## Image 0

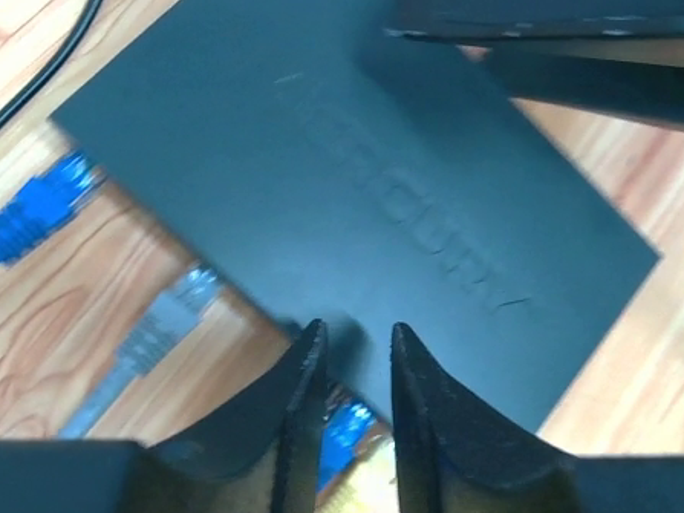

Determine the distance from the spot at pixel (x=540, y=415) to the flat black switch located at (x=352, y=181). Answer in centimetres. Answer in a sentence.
They're about 8.9 centimeters apart.

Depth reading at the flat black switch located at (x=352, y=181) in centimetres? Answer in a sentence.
It's 16.8 centimeters away.

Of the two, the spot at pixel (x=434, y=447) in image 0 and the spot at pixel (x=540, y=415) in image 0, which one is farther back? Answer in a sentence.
The spot at pixel (x=540, y=415) in image 0 is more distant.

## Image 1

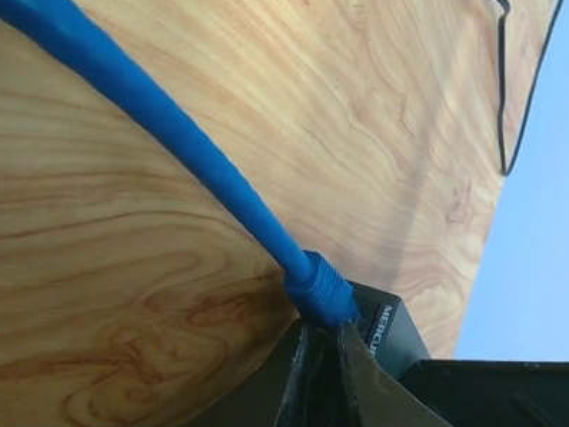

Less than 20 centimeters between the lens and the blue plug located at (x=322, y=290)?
Yes

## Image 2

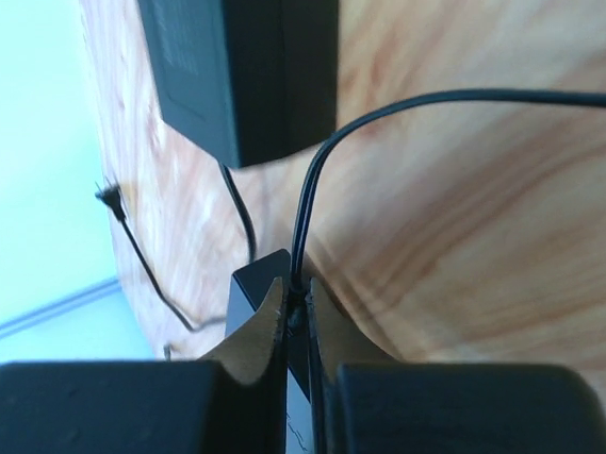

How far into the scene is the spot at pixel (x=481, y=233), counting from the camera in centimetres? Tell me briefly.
Depth: 9.8 centimeters.

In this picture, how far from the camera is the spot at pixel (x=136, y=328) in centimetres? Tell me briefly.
Approximately 97.1 centimeters.

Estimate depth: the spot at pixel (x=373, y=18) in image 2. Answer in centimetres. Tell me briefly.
About 10.2 centimeters from the camera.

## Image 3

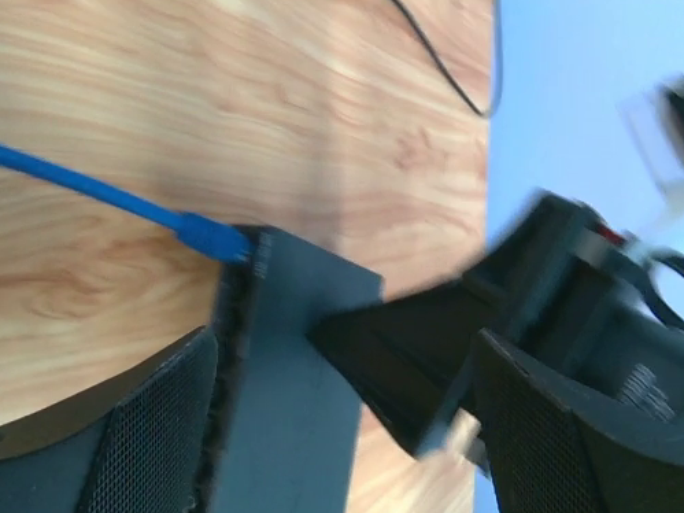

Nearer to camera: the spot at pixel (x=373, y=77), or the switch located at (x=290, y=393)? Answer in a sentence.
That's the switch located at (x=290, y=393).

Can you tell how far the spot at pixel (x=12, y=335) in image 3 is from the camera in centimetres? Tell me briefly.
Estimated at 15.9 centimeters.

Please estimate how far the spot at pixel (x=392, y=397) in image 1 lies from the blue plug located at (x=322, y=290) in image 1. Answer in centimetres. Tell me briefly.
Around 4.2 centimeters.

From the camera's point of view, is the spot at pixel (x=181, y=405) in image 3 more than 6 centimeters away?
Yes

